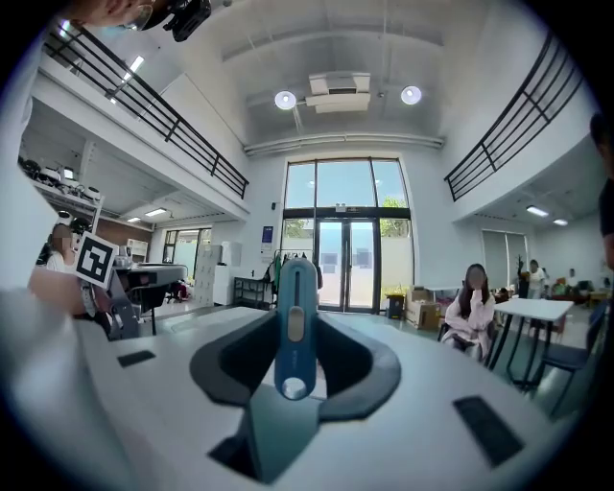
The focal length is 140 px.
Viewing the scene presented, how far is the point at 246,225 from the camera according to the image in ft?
12.557

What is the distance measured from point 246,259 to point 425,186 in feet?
16.769

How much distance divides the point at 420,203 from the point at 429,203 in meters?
0.256

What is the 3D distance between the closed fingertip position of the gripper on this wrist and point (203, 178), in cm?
337.1

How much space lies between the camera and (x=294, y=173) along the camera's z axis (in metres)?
4.123

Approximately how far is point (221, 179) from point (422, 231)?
16.466ft

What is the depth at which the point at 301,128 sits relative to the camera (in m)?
3.399

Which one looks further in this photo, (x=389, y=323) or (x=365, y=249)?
(x=365, y=249)

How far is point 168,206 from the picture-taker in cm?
324.6

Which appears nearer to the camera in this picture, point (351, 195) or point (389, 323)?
point (389, 323)

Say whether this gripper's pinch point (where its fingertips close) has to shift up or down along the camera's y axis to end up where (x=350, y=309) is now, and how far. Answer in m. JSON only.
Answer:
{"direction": "down", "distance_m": 1.486}

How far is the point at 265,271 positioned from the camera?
3489 millimetres

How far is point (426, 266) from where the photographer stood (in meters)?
2.713

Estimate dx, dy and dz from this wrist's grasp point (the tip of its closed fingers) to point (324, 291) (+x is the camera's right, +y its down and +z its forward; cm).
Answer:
(59.8, 106.9, 332.4)

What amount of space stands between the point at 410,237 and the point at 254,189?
4420 millimetres

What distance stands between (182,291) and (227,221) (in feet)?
8.271

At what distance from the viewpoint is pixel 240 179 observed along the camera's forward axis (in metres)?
3.756

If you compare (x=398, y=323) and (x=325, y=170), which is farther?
(x=325, y=170)

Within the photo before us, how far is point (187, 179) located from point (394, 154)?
514.2cm

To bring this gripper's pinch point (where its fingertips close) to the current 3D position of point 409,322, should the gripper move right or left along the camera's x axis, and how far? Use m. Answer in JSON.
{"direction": "right", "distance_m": 2.211}

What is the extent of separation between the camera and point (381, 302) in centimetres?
306.4

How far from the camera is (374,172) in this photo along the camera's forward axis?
3584 millimetres

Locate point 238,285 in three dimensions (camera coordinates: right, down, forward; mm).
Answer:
(-1566, 1009, 3424)

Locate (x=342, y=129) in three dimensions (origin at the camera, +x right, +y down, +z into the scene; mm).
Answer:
(1208, -3370, 3485)

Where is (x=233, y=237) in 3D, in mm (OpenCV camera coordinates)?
(-1882, -225, 3862)
